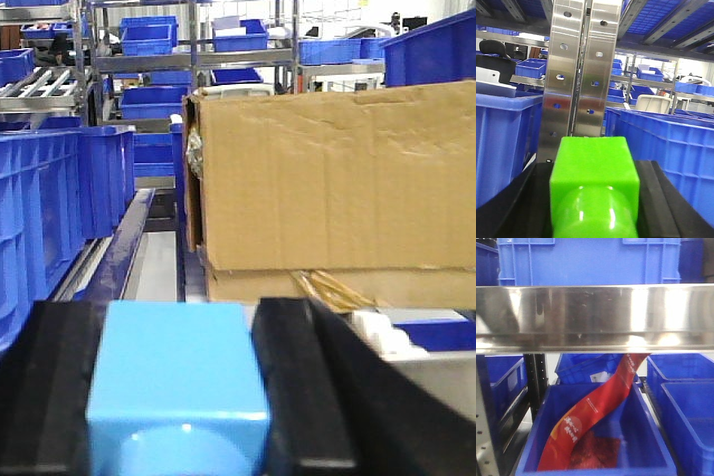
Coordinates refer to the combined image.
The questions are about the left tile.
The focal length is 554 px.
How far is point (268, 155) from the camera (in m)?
0.467
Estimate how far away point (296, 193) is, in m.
0.468
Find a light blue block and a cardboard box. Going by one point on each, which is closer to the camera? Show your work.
Light blue block: pixel (175, 369), depth: about 9.2 cm
Cardboard box: pixel (352, 187), depth: about 46.3 cm
Depths: 9.2 < 46.3
Closer: light blue block
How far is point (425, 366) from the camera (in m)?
0.312
